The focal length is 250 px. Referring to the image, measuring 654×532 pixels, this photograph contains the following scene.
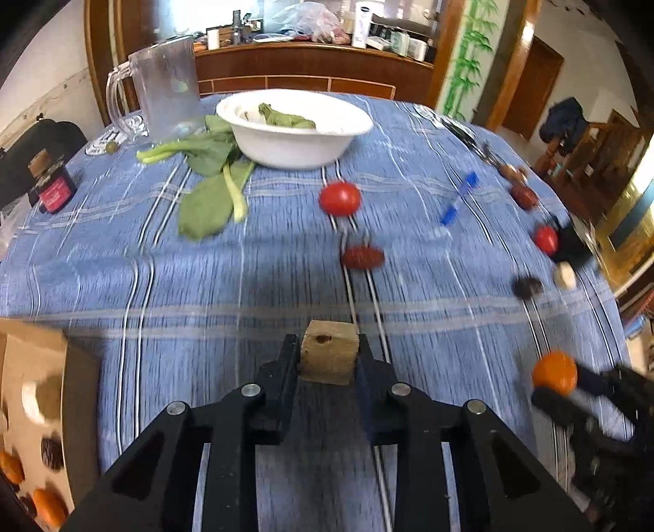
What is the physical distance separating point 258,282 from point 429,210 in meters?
0.160

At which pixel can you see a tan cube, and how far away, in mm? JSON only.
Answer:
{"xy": [329, 351], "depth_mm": 104}

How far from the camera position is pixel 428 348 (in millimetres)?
143

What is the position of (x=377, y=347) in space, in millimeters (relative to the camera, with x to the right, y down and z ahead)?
(30, 42, 141)

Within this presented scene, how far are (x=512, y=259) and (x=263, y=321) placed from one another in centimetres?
22.3

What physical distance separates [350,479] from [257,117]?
31.8 cm

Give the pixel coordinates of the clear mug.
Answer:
(163, 82)

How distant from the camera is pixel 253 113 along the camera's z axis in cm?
22.3

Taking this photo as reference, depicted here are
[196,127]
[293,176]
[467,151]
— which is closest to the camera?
[293,176]

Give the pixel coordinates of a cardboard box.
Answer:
(36, 388)

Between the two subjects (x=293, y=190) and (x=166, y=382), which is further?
(x=293, y=190)

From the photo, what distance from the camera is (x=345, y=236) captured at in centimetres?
17.8

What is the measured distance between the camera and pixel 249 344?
13.4cm

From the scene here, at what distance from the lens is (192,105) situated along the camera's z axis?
21.8 centimetres

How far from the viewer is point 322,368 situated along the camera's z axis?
0.348 ft

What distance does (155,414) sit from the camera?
0.336 feet

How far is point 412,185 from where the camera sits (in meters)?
0.229

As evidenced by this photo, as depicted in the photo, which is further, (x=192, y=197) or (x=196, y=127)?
(x=196, y=127)

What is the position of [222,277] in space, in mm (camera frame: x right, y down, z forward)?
(-67, 1, 155)

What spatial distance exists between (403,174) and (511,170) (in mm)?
202
